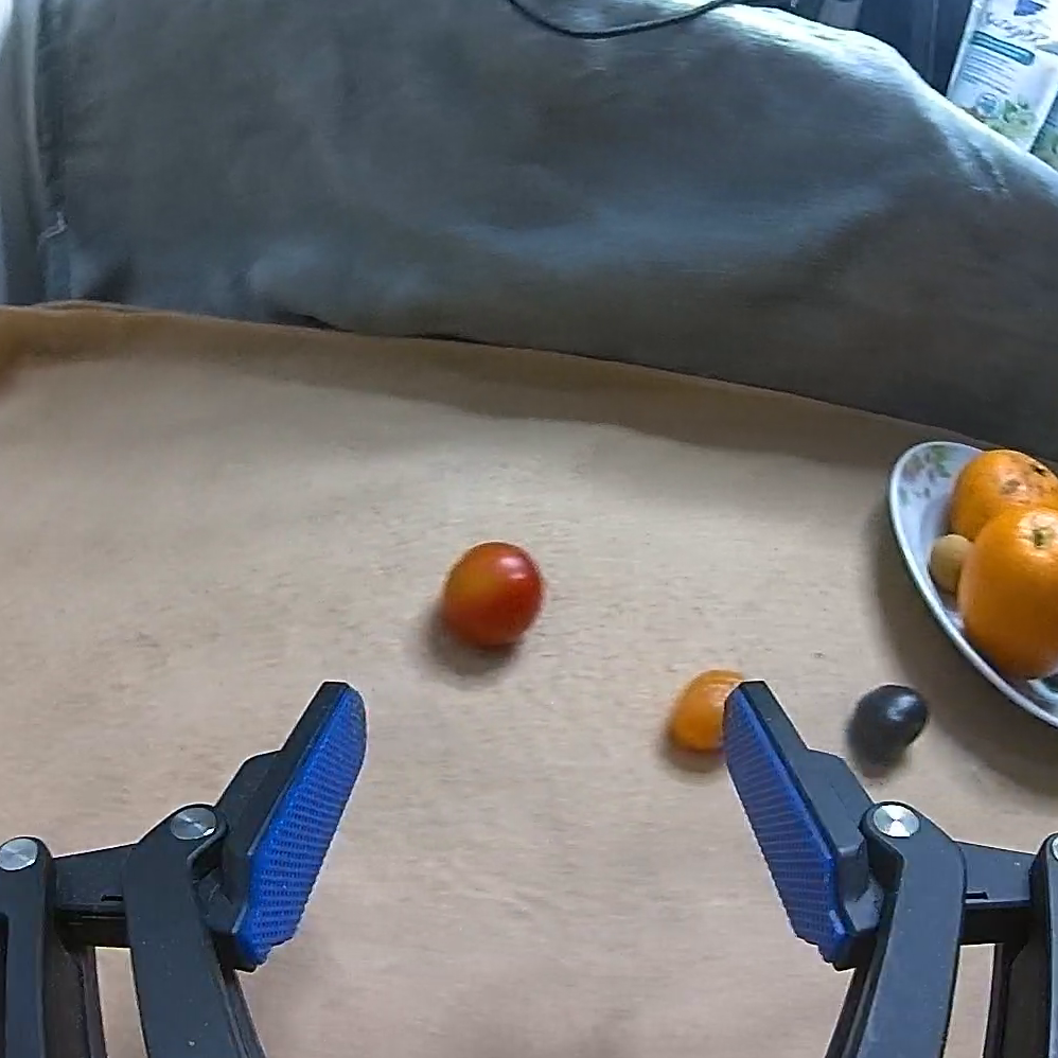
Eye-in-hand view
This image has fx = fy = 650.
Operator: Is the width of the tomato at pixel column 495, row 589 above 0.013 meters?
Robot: yep
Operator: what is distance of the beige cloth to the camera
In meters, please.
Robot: 0.135 meters
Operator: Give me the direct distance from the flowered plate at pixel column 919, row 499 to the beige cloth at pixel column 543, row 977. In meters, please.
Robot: 0.263 meters
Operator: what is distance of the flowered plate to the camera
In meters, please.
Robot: 0.278 meters
